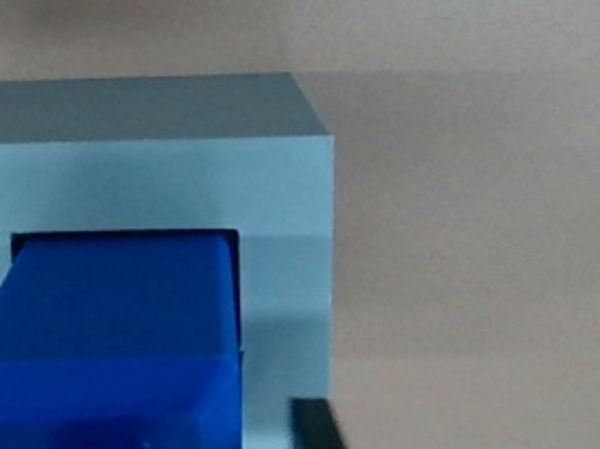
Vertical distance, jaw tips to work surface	0.11 m
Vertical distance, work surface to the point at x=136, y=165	0.08 m
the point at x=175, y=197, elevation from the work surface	0.08 m
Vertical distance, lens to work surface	0.25 m
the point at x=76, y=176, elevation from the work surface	0.08 m
